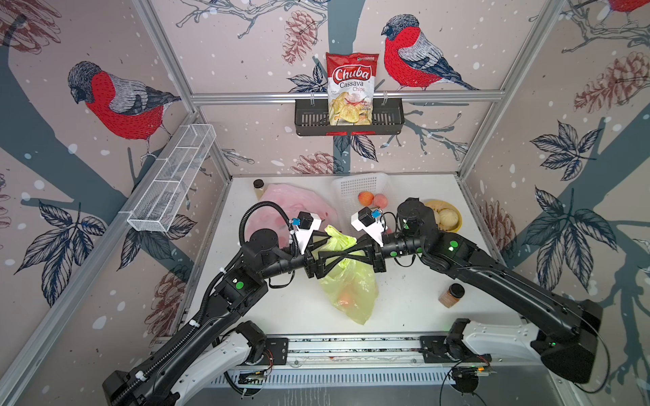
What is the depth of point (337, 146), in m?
1.180
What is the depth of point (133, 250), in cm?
70.0
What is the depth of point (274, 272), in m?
0.550
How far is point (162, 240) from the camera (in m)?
0.819
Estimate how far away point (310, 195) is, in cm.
110.2
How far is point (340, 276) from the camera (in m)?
0.592
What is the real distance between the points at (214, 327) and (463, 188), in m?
1.195
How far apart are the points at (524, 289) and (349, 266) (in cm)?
34.2
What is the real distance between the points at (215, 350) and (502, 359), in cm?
80.2
